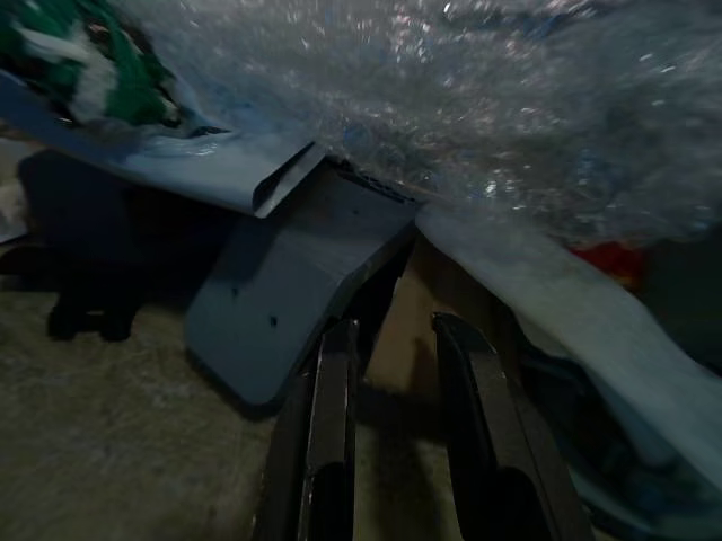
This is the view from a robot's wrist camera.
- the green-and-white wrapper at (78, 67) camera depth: 11.2 centimeters
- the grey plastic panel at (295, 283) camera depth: 13.3 centimeters
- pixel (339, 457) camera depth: 6.5 centimeters
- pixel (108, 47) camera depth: 12.0 centimeters
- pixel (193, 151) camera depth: 12.4 centimeters
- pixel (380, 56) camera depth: 12.0 centimeters
